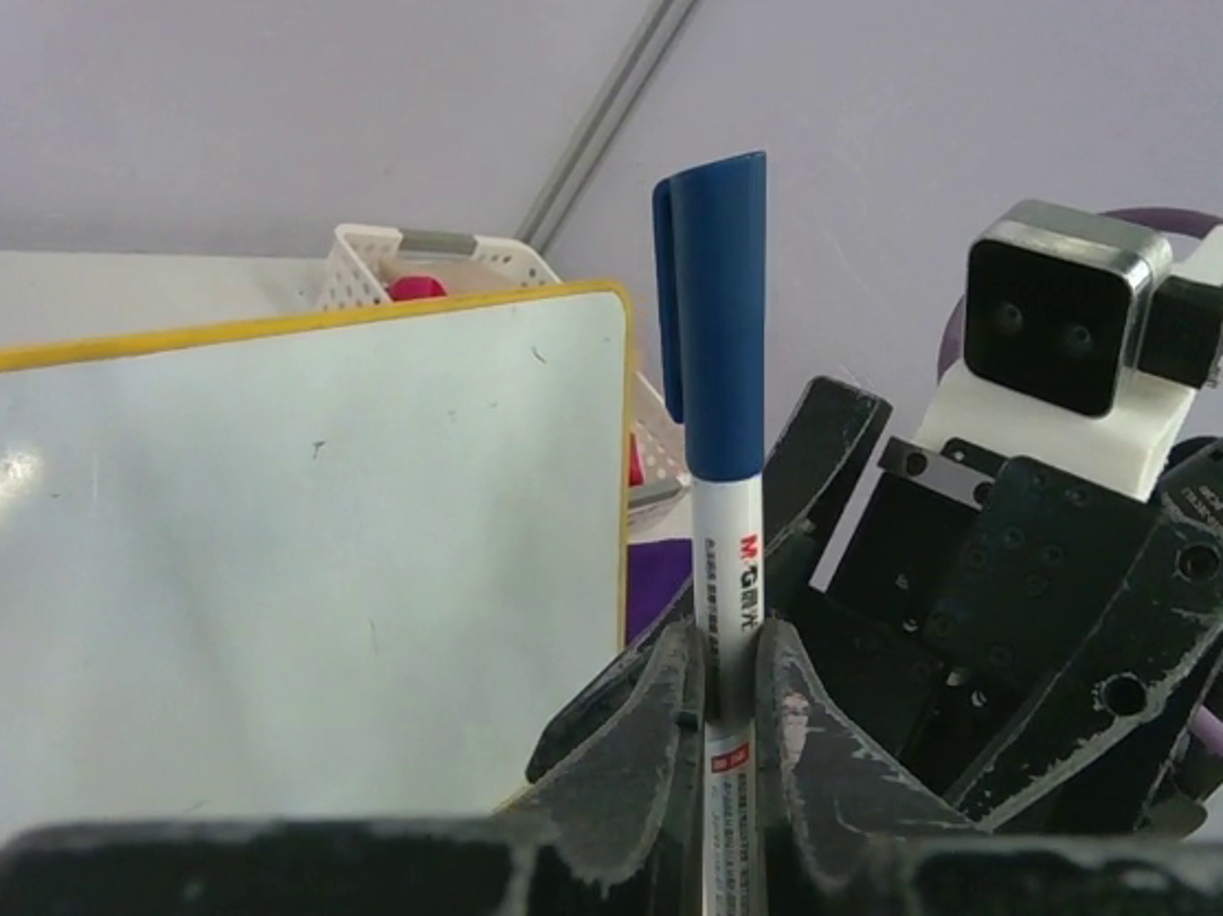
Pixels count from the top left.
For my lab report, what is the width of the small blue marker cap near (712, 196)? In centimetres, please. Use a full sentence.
Width-wise, the small blue marker cap near (712, 196) comes in at 1.4 centimetres.

